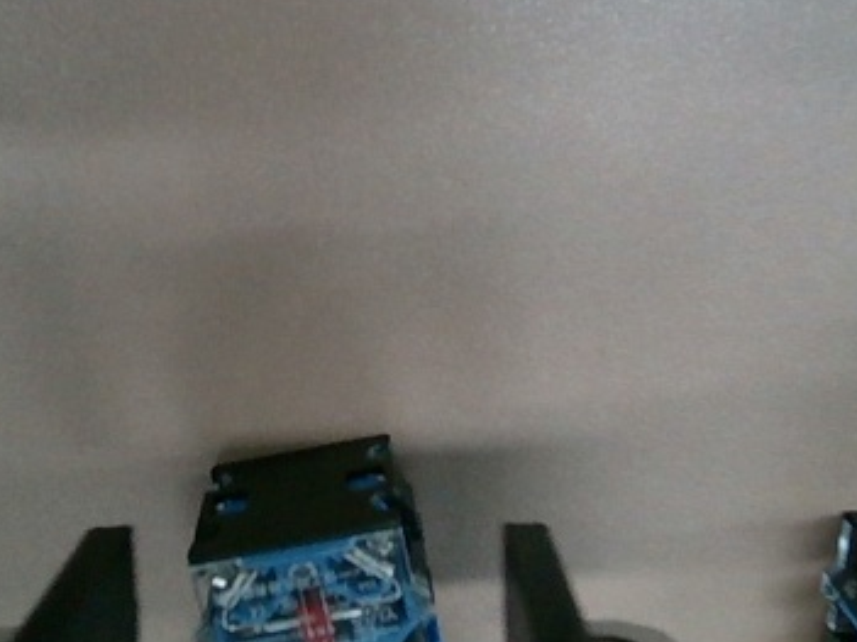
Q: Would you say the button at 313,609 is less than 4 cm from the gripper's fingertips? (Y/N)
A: Y.
